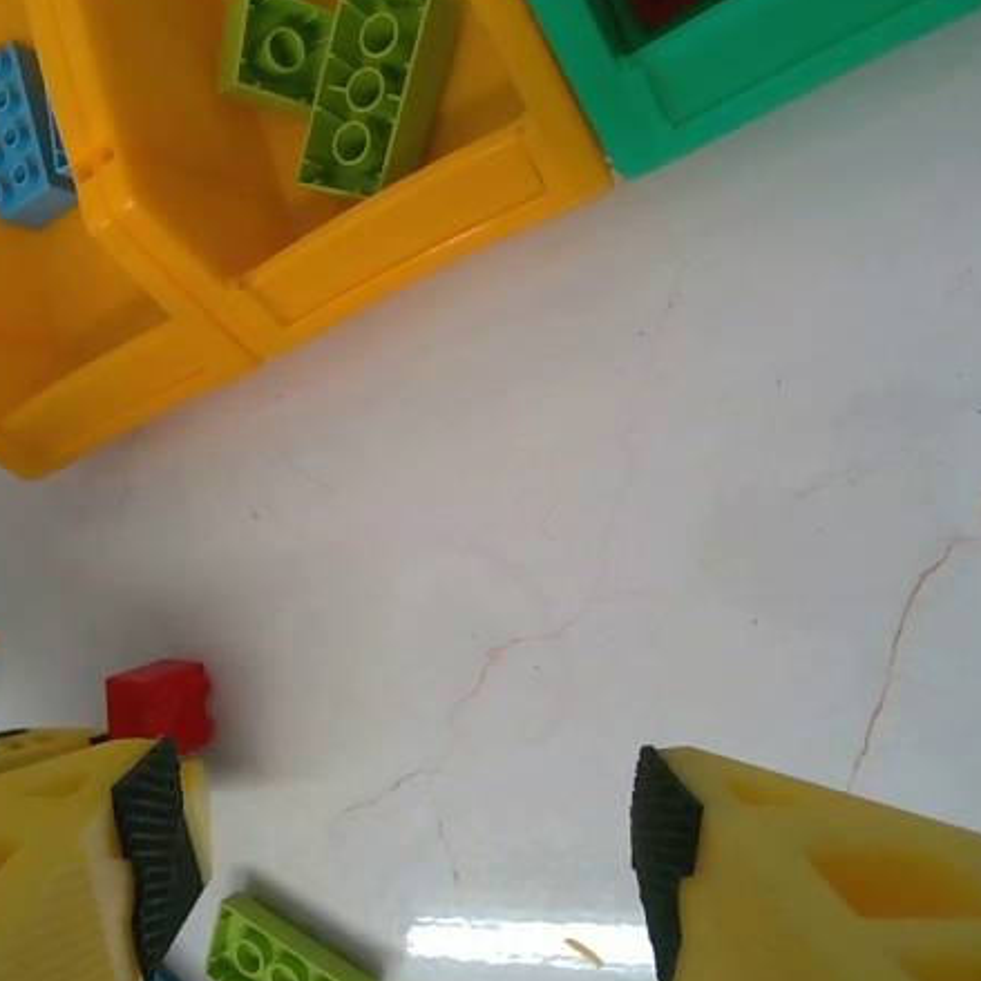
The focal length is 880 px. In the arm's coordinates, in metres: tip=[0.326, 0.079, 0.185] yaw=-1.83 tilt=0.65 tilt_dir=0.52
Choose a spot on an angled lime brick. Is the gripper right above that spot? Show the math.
Angled lime brick: at (392, 39)
Going straight down, the gripper lands at: (694, 578)
Gap right in the picture ≈ -0.088 m
Gap up in the picture ≈ 0.162 m
Picture right, in the arm's axes = (cos(yaw), sin(yaw)) = (cos(-1.83), sin(-1.83)) = (-0.256, -0.967)
Picture up, in the arm's axes = (-sin(yaw), cos(yaw)) = (0.967, -0.256)
Move = gap right * picture right + gap up * picture up = -0.088 * (-0.256, -0.967) + 0.162 * (0.967, -0.256) = (0.179, 0.044) m
New position = tip + move = (0.326, 0.079) + (0.179, 0.044) = (0.505, 0.123) m
Distance to move = sqrt(0.179^2 + 0.044^2) = 0.184 m
Lined up (within 0.02 m)? 0.184 >= 0.02, so no
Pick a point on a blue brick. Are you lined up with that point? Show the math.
Blue brick: at (10, 117)
Going straight down, the gripper lands at: (694, 578)
Gap right in the picture ≈ -0.257 m
Gap up in the picture ≈ 0.165 m
Picture right, in the arm's axes = (cos(yaw), sin(yaw)) = (cos(-1.83), sin(-1.83)) = (-0.256, -0.967)
Picture up, in the arm's axes = (-sin(yaw), cos(yaw)) = (0.967, -0.256)
Move = gap right * picture right + gap up * picture up = -0.257 * (-0.256, -0.967) + 0.165 * (0.967, -0.256) = (0.225, 0.206) m
New position = tip + move = (0.326, 0.079) + (0.225, 0.206) = (0.551, 0.285) m
Distance to move = sqrt(0.225^2 + 0.206^2) = 0.305 m
Lined up (within 0.02 m)? 0.305 >= 0.02, so no
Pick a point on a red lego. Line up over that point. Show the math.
Red lego: at (159, 698)
Going straight down, the gripper lands at: (694, 578)
Gap right in the picture ≈ -0.175 m
Gap up in the picture ≈ -0.053 m
Picture right, in the arm's axes = (cos(yaw), sin(yaw)) = (cos(-1.83), sin(-1.83)) = (-0.256, -0.967)
Picture up, in the arm's axes = (-sin(yaw), cos(yaw)) = (0.967, -0.256)
Move = gap right * picture right + gap up * picture up = -0.175 * (-0.256, -0.967) + (-0.053) * (0.967, -0.256) = (-0.006, 0.183) m
New position = tip + move = (0.326, 0.079) + (-0.006, 0.183) = (0.320, 0.262) m
Distance to move = sqrt((-0.006)^2 + 0.183^2) = 0.183 m
Lined up already (within 0.02 m)? 0.183 >= 0.02, so no
